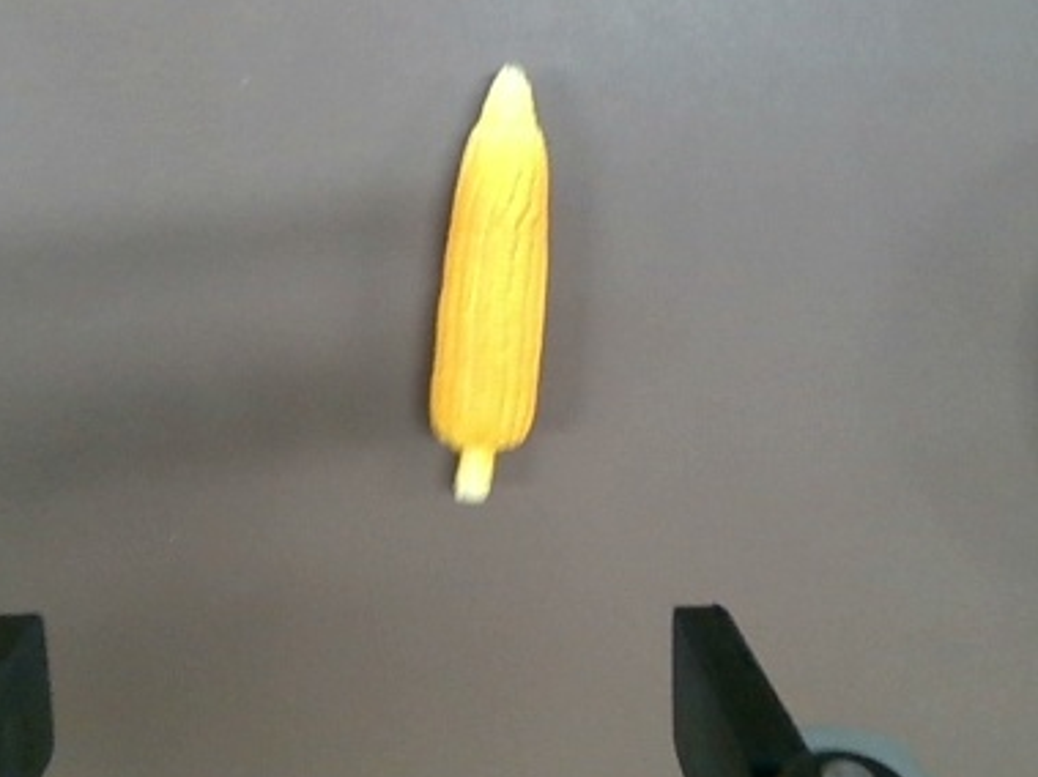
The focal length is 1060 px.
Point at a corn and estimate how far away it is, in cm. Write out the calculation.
Pixel: (497, 244)
Endpoints: (474, 502), (514, 67)
Size in pixels = sqrt((514 - 474)^2 + (502 - 67)^2) = 437 px
True size: about 21.2 cm
Distance = focal length * true size / size in pixels = 1060 * 21.2 / 437 = 51.4 cm
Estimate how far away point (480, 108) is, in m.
0.515
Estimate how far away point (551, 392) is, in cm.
53.3
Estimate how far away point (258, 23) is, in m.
0.514
